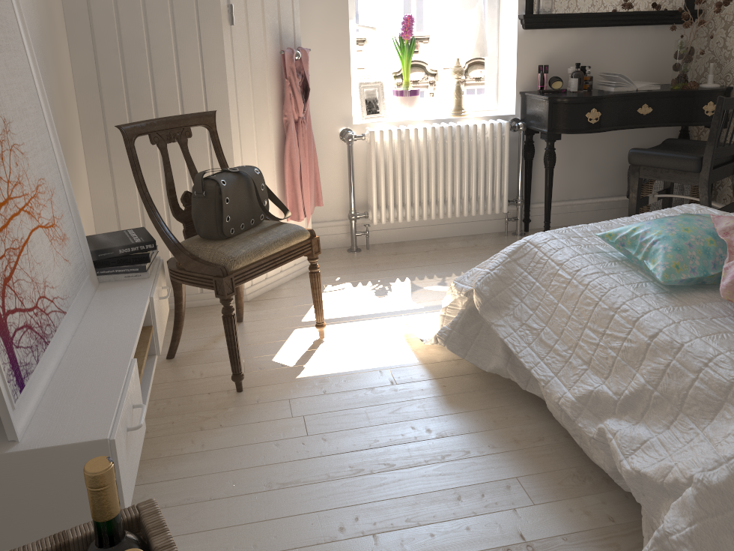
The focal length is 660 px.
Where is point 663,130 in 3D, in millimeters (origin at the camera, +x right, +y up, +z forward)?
(1802, 882, 3954)

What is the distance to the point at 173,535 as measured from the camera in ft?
5.53

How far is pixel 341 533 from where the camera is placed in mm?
1675

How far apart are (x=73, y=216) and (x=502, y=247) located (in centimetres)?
237

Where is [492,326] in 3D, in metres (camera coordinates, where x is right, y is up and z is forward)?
(0.40, -0.16, 2.12)

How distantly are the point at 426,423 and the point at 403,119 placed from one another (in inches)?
81.1

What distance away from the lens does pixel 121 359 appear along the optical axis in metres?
1.59

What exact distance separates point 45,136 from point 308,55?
162cm

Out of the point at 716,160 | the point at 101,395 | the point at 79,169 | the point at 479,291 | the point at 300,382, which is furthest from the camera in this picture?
the point at 716,160

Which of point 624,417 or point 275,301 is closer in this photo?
point 624,417

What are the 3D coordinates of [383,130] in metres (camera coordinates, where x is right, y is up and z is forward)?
(0.09, 0.76, 3.44)

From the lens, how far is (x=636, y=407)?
5.13 feet

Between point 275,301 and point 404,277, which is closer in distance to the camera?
point 275,301

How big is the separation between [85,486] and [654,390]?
1214 mm

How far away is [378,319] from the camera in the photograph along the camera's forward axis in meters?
2.83

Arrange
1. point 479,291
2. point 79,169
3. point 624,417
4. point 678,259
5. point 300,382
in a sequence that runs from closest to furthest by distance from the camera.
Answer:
1. point 624,417
2. point 678,259
3. point 479,291
4. point 300,382
5. point 79,169

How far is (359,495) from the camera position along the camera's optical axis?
5.91ft

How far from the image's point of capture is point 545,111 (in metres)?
3.42

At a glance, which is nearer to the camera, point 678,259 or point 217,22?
point 678,259

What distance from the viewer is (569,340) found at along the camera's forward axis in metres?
1.86

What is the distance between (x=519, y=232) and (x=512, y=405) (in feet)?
6.10

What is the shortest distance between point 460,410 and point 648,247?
78 centimetres

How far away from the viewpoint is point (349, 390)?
90.6 inches
